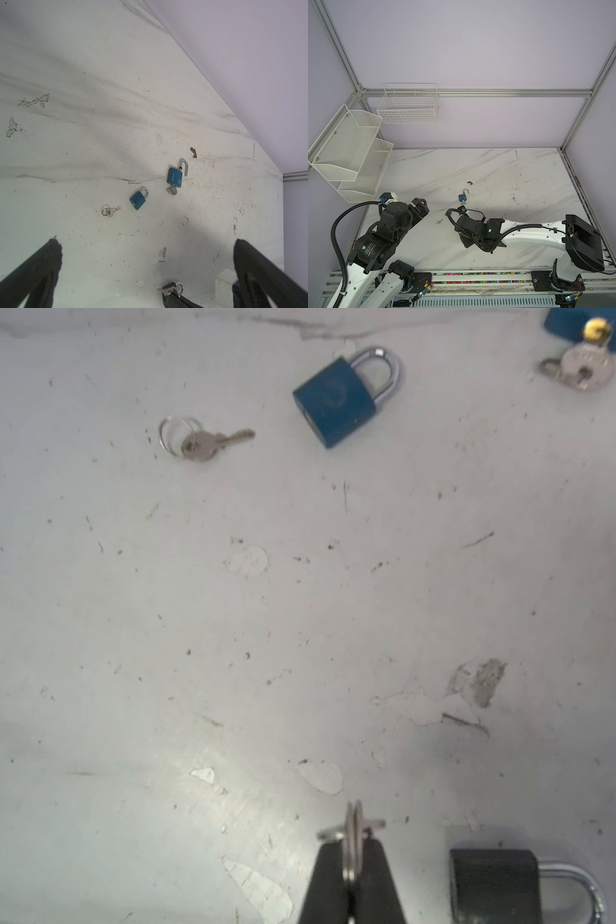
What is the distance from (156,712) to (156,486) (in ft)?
0.290

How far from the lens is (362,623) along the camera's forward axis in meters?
0.164

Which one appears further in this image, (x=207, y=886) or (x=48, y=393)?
(x=48, y=393)

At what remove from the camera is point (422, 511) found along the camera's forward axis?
0.165 m

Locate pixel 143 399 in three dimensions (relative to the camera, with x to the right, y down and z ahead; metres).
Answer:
(-0.070, -0.089, 0.193)

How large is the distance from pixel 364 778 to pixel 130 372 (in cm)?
19.0

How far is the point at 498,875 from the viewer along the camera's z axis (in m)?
0.135

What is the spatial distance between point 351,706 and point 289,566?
0.188 ft

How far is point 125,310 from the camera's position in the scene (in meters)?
0.199

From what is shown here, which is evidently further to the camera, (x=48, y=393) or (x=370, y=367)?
(x=48, y=393)

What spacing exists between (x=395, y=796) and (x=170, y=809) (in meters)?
0.087

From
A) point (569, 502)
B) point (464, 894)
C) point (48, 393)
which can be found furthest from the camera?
point (48, 393)

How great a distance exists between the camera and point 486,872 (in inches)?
5.34

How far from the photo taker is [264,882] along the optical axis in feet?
0.522

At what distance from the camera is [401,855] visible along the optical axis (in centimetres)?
15.2

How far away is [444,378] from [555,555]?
81 millimetres

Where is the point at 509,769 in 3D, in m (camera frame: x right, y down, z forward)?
(0.074, 0.053, 0.149)

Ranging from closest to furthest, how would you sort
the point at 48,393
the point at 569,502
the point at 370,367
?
the point at 569,502 → the point at 370,367 → the point at 48,393

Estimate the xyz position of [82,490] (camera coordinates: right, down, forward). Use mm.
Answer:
(-96, -51, 192)

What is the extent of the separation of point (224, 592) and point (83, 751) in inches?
3.22

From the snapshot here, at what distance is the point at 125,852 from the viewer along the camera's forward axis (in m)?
0.170

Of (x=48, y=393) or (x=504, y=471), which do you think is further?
(x=48, y=393)

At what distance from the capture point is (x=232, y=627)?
0.568 feet
